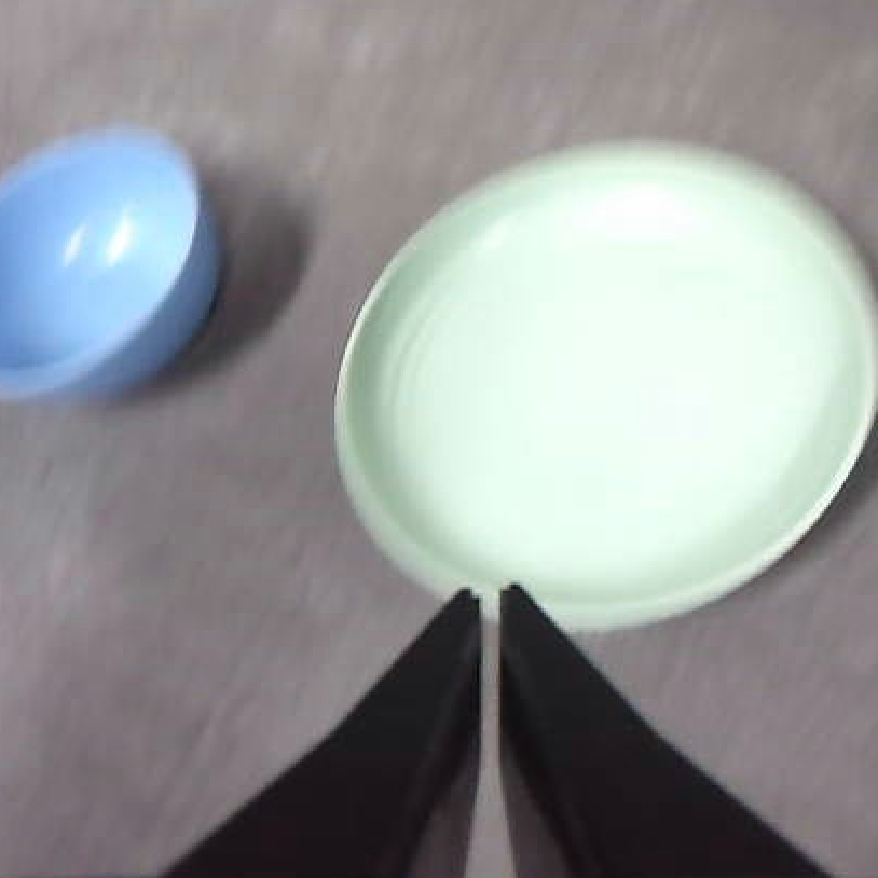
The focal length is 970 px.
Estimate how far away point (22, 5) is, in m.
0.63
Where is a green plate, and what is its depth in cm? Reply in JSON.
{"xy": [611, 376], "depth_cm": 37.9}
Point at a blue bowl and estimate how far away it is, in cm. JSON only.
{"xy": [72, 264], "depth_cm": 48.6}
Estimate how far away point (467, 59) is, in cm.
48.9
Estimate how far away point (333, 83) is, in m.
0.51
